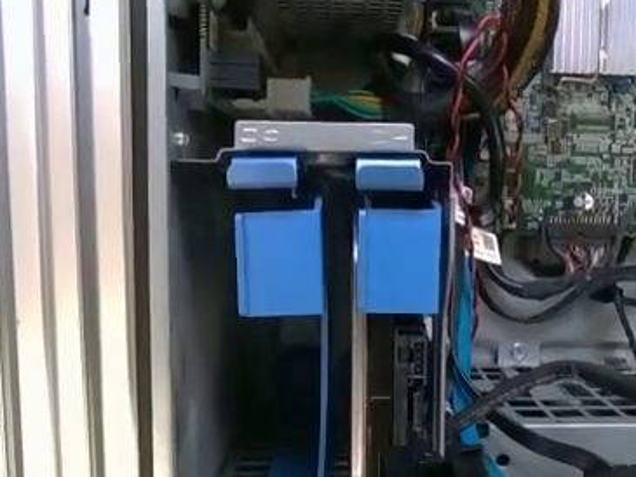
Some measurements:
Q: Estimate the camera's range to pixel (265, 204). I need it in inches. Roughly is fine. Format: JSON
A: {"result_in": 7}
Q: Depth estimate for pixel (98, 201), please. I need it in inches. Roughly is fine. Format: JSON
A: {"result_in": 13}
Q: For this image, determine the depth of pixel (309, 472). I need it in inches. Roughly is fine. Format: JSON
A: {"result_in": 9}
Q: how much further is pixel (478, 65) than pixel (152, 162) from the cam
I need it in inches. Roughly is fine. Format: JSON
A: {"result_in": 3}
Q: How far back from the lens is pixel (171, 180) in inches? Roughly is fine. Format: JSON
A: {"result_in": 7}
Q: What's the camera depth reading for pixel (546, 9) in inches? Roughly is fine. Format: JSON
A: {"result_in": 9}
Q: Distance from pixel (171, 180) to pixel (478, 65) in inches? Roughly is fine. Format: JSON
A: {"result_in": 5}
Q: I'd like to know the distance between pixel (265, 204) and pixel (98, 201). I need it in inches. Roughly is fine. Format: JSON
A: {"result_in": 7}
